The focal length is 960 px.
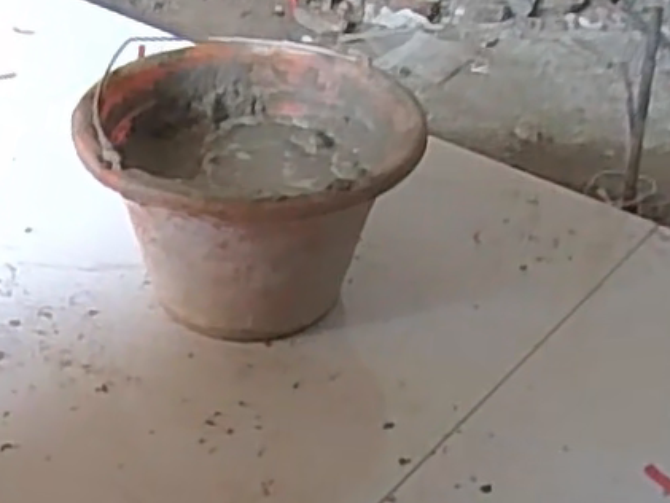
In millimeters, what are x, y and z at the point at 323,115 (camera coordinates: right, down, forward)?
(-12, -117, 828)

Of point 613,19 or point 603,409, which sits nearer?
point 603,409

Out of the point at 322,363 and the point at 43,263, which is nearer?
the point at 322,363

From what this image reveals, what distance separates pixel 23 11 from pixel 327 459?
0.937 meters

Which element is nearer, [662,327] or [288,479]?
[288,479]

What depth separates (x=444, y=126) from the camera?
1194mm

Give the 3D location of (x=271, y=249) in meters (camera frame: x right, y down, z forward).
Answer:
(-0.047, -0.002, 0.680)

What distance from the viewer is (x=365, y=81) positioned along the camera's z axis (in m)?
0.799

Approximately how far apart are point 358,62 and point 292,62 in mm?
58

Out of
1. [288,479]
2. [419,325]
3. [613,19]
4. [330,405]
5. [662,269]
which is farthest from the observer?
[613,19]

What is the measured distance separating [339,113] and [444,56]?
0.561 meters

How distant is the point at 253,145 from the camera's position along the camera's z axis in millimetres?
821

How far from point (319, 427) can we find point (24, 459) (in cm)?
21.1

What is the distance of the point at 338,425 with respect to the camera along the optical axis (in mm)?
701

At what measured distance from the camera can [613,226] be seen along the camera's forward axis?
936mm

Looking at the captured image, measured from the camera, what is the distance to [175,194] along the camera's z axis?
63.0cm

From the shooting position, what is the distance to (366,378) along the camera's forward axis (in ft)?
2.435

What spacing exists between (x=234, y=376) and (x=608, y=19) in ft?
3.130

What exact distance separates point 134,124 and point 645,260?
465 mm

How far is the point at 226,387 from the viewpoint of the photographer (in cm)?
72.2

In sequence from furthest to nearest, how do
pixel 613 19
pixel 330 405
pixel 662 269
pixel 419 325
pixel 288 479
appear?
pixel 613 19
pixel 662 269
pixel 419 325
pixel 330 405
pixel 288 479

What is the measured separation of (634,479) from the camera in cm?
68.9

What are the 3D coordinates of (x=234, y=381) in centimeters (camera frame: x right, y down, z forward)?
(-7.8, 9.9, 72.8)
